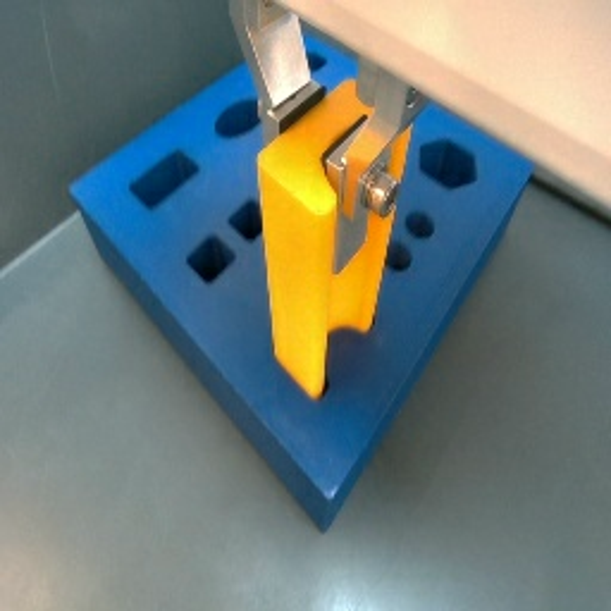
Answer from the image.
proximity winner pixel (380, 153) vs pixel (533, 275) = pixel (380, 153)
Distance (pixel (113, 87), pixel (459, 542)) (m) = 0.35
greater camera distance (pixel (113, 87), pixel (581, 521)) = pixel (113, 87)
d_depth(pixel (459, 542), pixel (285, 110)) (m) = 0.07
